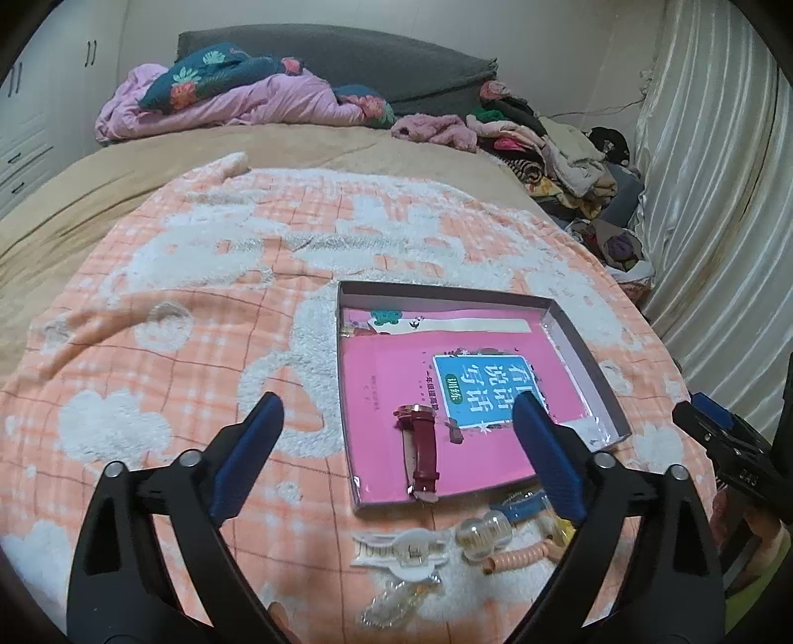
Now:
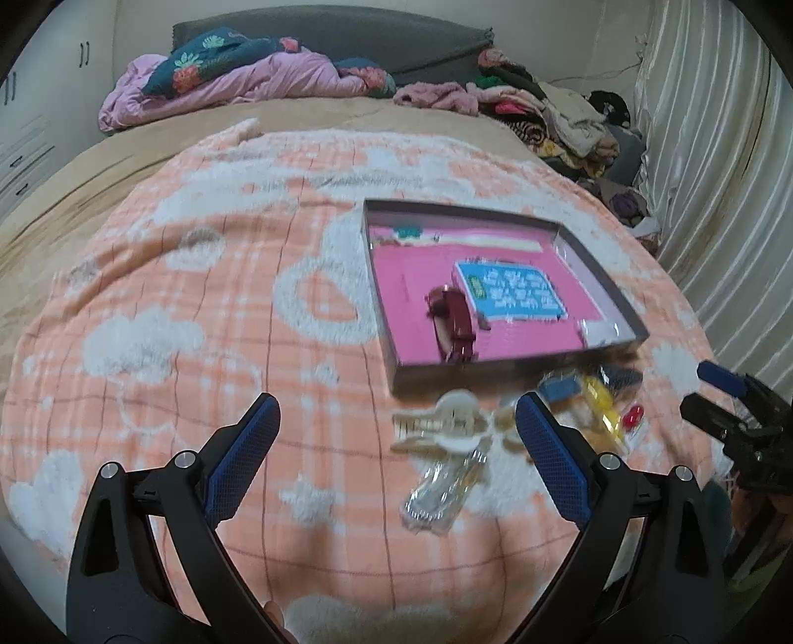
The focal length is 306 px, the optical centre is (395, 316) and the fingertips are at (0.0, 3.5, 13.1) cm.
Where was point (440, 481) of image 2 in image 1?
[395, 596]
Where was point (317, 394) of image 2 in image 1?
[281, 512]
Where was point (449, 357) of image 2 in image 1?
[410, 492]
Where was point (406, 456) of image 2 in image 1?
[364, 571]
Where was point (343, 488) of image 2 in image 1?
[306, 596]
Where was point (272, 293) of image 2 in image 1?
[237, 392]
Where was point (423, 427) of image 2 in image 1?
[381, 553]
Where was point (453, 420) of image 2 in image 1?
[408, 554]
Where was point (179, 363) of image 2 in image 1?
[149, 464]
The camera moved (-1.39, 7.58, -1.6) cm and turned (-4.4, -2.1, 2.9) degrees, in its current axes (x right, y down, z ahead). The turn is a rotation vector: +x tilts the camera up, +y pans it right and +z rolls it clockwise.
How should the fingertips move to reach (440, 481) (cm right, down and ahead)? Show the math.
Match in image 1: (395, 596)
Lens distortion: too large to triangulate
Depth ≈ 17.5 cm
Right of the camera ≈ 2.9 cm
Down from the camera ≈ 10.7 cm
From the fingertips = (right, down, depth) - fingertips = (2.9, 10.7, 17.5) - (0.0, 3.5, 13.1) = (2.9, 7.2, 4.4) cm
Would the fingertips close on that exact spot? no
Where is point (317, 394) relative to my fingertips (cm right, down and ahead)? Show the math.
Match in image 1: (281, 512)
Lens distortion: too large to triangulate
Depth ≈ 20.4 cm
Right of the camera ≈ -5.4 cm
Down from the camera ≈ 5.5 cm
From the fingertips = (right, down, depth) - fingertips = (-5.4, 5.5, 20.4) - (0.0, 3.5, 13.1) = (-5.4, 2.0, 7.3) cm
Would the fingertips close on that exact spot? no
